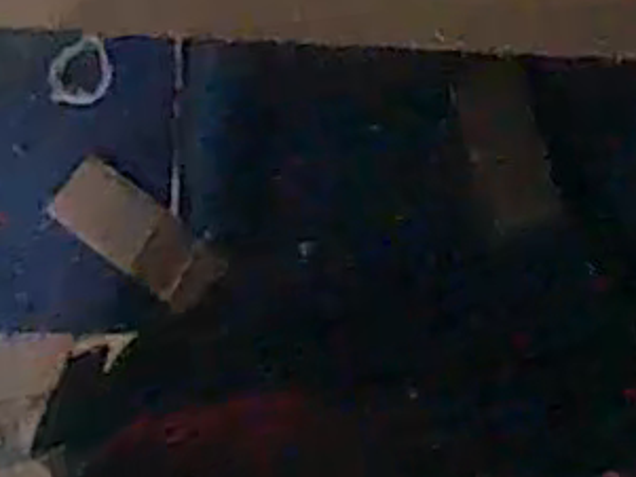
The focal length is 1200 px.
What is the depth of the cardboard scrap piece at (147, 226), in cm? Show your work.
Edges: (66, 180), (206, 291)
Actual size: about 8.7 cm
Size in pixels = sqrt((206 - 66)^2 + (291 - 180)^2) = 179 px
Distance = focal length * actual size / size in pixels = 1200 * 8.7 / 179 = 58.3 cm
